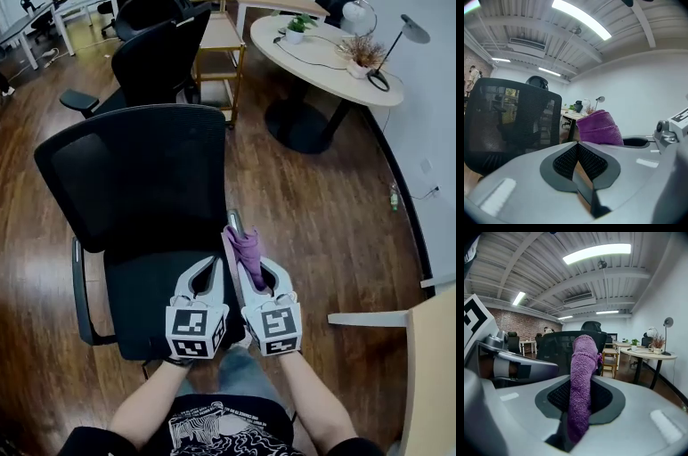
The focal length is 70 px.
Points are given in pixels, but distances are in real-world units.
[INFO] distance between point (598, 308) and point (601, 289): 5.7 feet
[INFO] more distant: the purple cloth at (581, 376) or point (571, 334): point (571, 334)
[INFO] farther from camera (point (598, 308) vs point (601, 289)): point (598, 308)
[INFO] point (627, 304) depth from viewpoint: 9.0 feet
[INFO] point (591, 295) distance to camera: 7.3 feet
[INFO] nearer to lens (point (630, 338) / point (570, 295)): point (570, 295)
